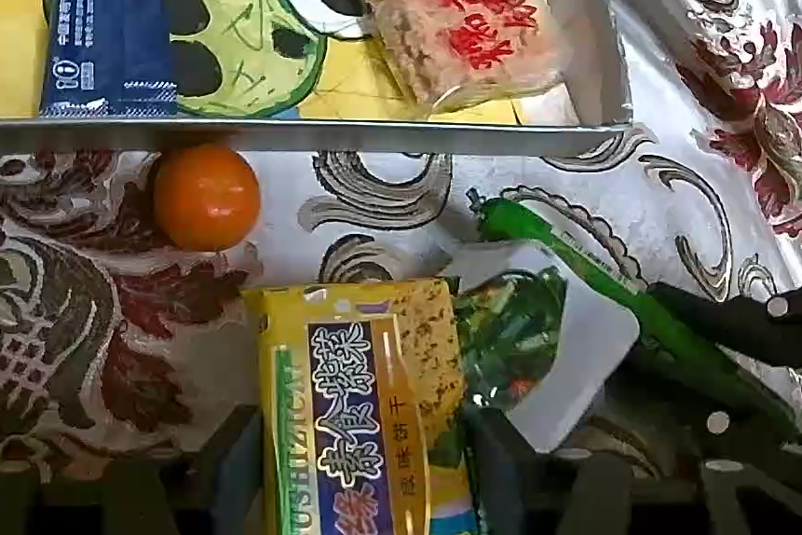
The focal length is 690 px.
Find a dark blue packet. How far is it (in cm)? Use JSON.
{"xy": [107, 38], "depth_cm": 20.9}
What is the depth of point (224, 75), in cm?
23.1
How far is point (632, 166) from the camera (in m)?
0.283
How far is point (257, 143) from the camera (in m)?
0.219
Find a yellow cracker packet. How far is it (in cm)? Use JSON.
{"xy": [371, 522], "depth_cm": 13.6}
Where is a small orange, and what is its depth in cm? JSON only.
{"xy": [205, 194], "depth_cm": 20.3}
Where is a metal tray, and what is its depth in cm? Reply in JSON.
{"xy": [583, 5], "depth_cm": 27.9}
